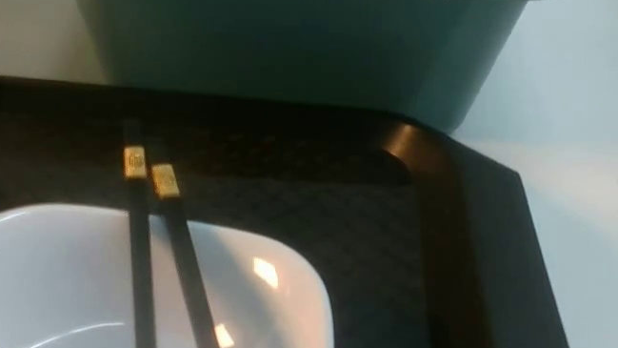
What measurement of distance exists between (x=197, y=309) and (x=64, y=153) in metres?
0.131

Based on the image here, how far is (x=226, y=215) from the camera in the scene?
0.354 m

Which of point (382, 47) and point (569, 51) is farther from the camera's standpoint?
point (569, 51)

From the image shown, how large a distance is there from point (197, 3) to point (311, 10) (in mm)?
47

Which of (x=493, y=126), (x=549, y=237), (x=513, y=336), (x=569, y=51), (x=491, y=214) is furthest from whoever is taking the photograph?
(x=569, y=51)

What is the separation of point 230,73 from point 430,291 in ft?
0.479

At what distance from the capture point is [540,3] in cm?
56.4

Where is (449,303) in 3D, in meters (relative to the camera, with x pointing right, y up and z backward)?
(0.050, -0.046, -0.299)

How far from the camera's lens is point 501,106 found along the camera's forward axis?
457 millimetres

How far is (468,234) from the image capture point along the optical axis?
310mm

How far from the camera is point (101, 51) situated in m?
0.404

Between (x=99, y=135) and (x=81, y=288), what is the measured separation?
118 millimetres

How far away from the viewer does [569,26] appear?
541 mm

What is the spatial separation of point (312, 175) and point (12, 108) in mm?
136

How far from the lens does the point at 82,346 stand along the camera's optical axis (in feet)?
0.929

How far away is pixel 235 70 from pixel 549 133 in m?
0.164

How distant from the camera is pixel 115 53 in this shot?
15.73 inches

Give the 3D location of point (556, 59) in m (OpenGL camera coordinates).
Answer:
(0.146, 0.068, -0.504)

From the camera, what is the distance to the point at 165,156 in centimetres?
38.2

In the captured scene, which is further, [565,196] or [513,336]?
[565,196]

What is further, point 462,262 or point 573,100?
point 573,100

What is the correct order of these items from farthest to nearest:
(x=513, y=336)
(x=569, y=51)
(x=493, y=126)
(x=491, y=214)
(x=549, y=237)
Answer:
(x=569, y=51)
(x=493, y=126)
(x=549, y=237)
(x=491, y=214)
(x=513, y=336)

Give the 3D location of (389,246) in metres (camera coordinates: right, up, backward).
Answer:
(0.032, -0.029, -0.344)
